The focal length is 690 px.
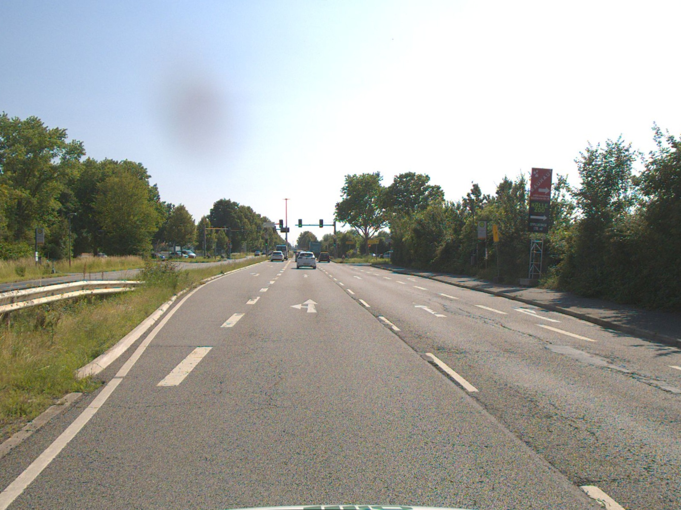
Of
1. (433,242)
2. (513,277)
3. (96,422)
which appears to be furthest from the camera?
(433,242)

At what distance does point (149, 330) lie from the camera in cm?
1342

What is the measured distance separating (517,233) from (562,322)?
833 inches

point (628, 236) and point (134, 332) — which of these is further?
point (628, 236)

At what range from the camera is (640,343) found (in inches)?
533

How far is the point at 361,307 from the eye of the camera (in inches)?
765

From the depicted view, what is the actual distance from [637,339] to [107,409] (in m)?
10.9

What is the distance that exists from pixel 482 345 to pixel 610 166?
1682cm

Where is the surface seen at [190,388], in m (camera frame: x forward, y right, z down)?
(8.11, -1.77, 1.51)

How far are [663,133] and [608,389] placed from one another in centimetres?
1449

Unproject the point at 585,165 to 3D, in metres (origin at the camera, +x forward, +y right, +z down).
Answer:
(26.15, 9.21, -3.23)

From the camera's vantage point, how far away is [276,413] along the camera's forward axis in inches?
275

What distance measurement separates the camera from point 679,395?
8277mm

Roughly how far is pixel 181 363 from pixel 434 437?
15.8ft

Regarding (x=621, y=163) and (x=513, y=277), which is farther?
(x=513, y=277)

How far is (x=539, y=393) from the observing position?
26.3ft

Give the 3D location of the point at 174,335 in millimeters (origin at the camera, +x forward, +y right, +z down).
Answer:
(12940, -3140, 1449)

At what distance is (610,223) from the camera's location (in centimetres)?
2338

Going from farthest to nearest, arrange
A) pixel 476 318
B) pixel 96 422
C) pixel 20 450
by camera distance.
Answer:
pixel 476 318
pixel 96 422
pixel 20 450

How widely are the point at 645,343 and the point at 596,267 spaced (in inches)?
494

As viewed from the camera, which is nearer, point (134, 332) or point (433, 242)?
point (134, 332)

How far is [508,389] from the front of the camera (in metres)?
8.19

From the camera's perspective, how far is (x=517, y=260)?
123ft
